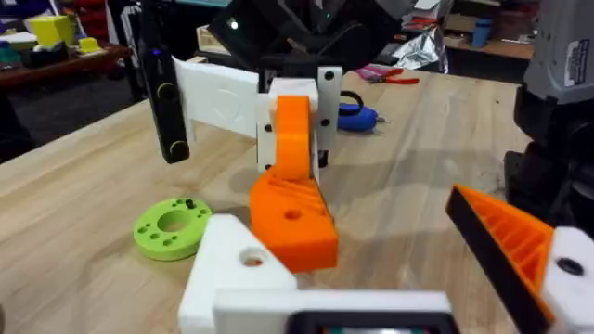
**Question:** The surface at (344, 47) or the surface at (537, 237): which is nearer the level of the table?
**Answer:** the surface at (537, 237)

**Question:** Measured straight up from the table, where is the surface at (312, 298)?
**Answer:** 208mm

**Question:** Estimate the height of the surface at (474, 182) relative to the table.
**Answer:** 0mm

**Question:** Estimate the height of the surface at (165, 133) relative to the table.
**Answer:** 119mm

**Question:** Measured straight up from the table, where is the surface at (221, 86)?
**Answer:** 176mm

